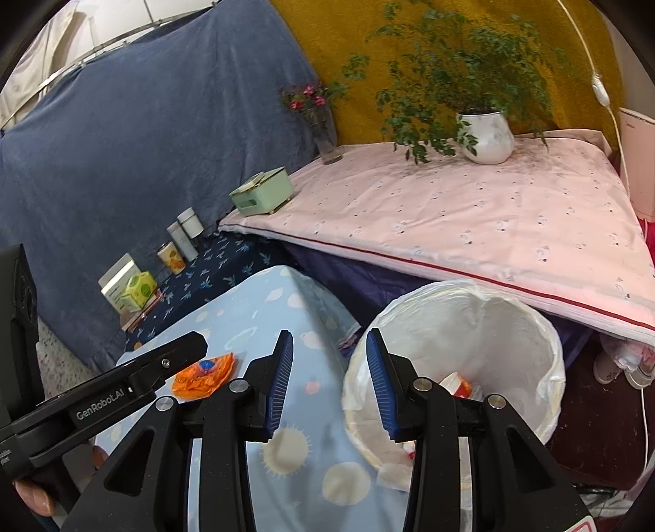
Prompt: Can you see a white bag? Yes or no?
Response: yes

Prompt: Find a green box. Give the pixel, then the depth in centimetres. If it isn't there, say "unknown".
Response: (262, 199), 74 cm

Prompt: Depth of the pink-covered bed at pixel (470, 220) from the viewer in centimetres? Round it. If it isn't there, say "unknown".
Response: 37 cm

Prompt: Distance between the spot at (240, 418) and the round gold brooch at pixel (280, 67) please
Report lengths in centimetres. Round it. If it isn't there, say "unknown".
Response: unknown

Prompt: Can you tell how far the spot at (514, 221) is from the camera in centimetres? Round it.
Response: 32 cm

